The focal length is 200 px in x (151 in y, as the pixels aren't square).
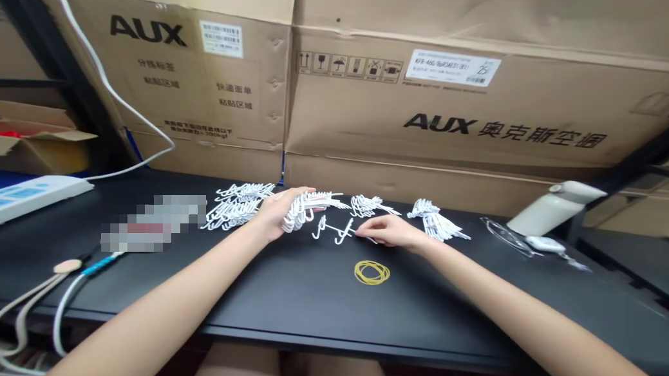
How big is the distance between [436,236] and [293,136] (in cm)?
40.7

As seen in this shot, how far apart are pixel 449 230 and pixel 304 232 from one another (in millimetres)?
278

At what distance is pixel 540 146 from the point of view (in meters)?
0.448

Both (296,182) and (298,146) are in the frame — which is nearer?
(298,146)

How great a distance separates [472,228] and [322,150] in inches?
17.69

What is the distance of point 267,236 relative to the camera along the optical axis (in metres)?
0.274

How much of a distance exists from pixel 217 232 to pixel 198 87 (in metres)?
0.367

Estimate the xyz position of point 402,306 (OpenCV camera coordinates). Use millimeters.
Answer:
(95, 224, 278)

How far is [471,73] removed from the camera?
37.1 cm

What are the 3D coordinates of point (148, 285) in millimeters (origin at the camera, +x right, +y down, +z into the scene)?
(-200, 139, 196)

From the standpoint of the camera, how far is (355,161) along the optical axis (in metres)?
0.487

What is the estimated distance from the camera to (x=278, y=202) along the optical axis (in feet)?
0.947

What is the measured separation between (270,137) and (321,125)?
121mm

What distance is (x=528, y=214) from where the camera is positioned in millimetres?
503

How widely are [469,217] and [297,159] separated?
0.482m

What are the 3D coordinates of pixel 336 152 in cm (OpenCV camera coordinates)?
(0.3, -10.5, 46.9)

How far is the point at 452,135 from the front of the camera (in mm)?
434

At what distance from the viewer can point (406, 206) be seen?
537 mm

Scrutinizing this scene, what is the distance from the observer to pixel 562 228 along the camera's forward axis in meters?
0.552
